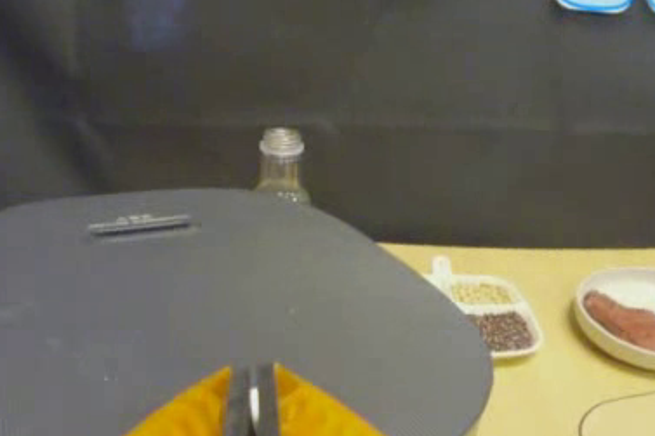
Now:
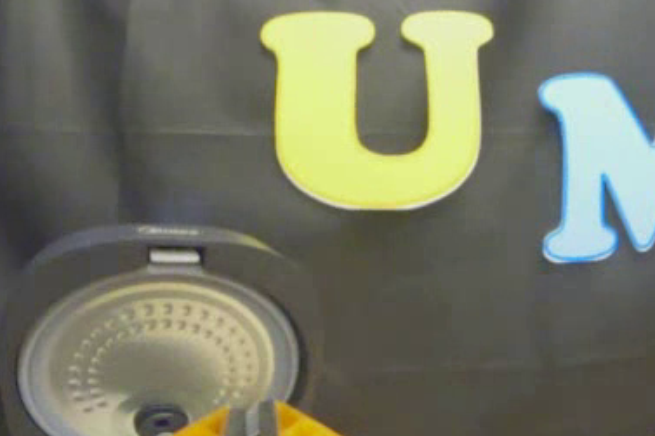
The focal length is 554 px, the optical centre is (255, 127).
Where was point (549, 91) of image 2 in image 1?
out of view
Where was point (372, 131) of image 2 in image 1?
out of view
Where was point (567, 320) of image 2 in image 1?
[580, 79]
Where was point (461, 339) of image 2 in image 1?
[465, 90]
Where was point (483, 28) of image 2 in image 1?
out of view
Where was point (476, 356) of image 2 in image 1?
[483, 113]
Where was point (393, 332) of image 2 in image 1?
[390, 78]
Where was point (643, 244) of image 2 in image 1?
out of view
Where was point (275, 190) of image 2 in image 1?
out of view
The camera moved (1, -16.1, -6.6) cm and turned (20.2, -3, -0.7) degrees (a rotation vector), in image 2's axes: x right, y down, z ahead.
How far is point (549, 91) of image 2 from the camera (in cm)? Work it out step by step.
Match in image 1: out of view, so can't triangulate
Estimated depth ≈ 74.5 cm
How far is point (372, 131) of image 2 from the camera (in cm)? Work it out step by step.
Match in image 1: out of view, so can't triangulate
Estimated depth ≈ 79.2 cm
